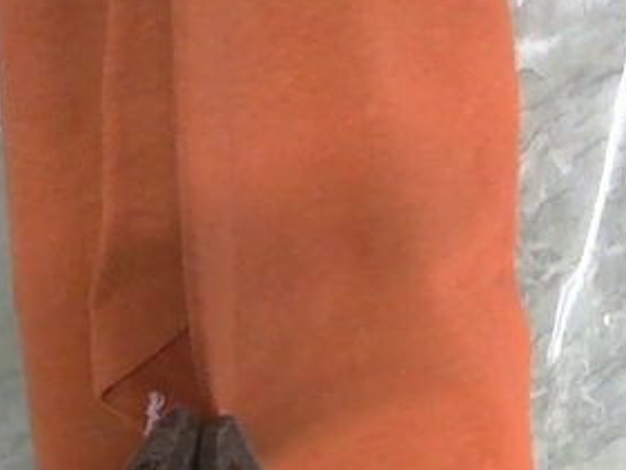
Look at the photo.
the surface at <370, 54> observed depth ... 16 cm
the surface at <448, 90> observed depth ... 17 cm
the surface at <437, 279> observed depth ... 18 cm
